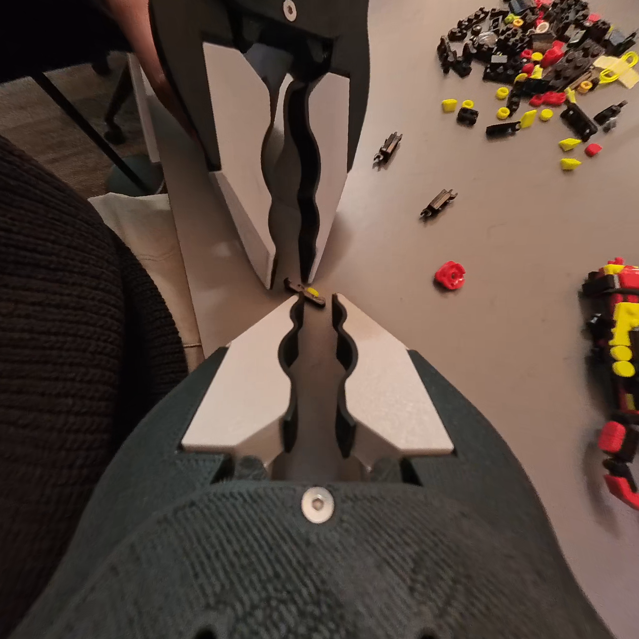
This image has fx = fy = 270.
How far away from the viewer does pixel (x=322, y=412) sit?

Around 15.2 centimetres.

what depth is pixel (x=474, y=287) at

Around 16.9 centimetres.

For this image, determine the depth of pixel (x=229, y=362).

Around 8.8 centimetres.

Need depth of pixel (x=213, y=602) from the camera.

Around 3.9 centimetres.

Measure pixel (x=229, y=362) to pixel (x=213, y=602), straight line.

Around 5.8 centimetres.

